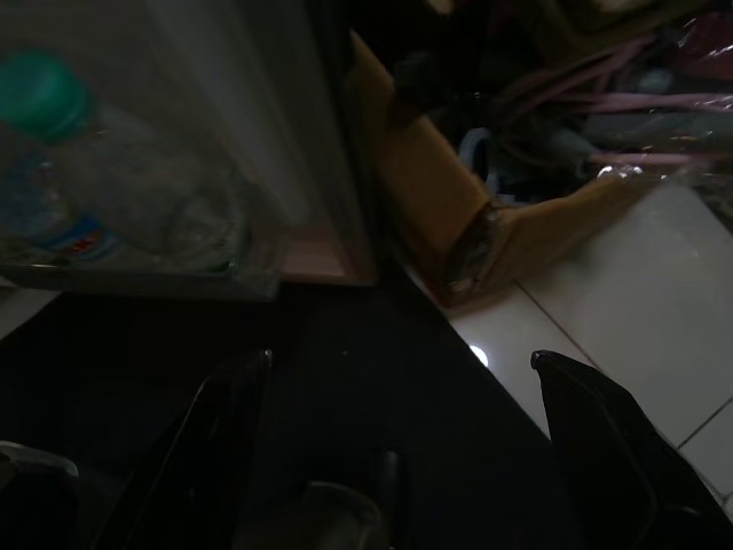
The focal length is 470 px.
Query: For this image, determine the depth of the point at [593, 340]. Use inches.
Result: 25.0
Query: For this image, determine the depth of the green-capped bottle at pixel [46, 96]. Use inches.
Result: 5.6
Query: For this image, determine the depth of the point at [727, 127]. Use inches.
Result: 11.6
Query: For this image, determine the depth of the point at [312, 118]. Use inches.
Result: 9.6
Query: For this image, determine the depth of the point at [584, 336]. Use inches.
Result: 25.1
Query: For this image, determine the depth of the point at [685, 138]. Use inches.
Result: 12.3
